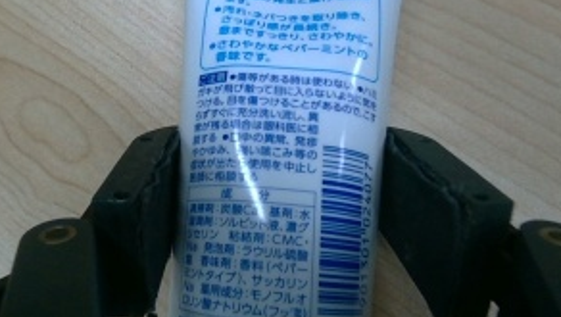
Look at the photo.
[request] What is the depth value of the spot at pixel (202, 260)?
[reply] Around 7.8cm.
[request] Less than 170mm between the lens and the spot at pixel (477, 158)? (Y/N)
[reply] Y.
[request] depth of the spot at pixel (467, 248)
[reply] Around 6.9cm.
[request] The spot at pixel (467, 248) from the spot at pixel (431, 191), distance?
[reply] Around 1.1cm.
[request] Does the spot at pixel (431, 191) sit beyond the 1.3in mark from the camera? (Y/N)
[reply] Y.
